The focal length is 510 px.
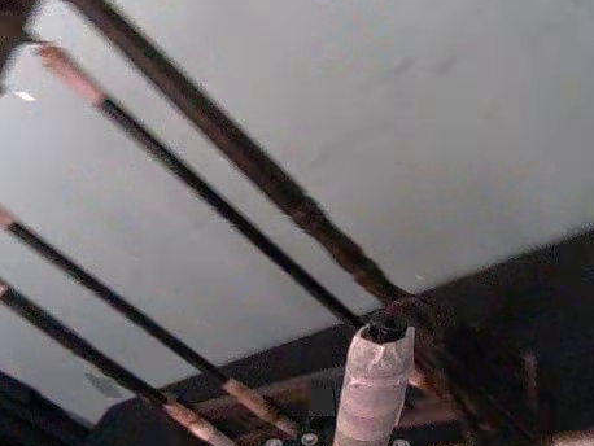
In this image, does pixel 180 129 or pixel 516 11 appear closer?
pixel 516 11

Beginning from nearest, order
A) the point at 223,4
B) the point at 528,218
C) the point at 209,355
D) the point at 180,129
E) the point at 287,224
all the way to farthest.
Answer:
the point at 223,4, the point at 528,218, the point at 180,129, the point at 287,224, the point at 209,355

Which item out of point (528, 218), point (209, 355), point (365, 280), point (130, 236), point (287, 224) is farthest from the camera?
point (209, 355)

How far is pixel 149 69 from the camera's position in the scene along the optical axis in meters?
0.183

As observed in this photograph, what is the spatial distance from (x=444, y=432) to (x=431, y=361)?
131 mm

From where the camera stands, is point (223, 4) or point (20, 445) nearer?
point (223, 4)

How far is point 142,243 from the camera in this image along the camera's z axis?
54.3 cm

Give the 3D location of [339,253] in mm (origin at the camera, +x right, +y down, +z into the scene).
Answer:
(18, 13, 219)

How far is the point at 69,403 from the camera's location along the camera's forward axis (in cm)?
95.8

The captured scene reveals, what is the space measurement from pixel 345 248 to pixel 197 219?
29.6 cm

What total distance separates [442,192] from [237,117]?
0.167m

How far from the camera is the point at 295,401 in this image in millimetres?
324

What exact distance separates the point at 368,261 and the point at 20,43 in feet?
0.557

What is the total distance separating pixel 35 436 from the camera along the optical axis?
942mm

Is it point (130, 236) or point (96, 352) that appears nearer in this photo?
point (96, 352)

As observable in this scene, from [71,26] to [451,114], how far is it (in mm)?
280

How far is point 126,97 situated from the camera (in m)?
0.409

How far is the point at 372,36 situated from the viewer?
0.320m

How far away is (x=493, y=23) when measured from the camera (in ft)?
0.967

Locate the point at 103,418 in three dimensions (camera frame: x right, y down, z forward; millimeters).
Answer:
(-336, 339, 890)

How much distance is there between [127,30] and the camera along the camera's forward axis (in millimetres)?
180

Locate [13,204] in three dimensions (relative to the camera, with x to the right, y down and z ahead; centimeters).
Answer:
(-30.8, -2.0, 55.9)

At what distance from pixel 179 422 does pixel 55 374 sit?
1.969ft
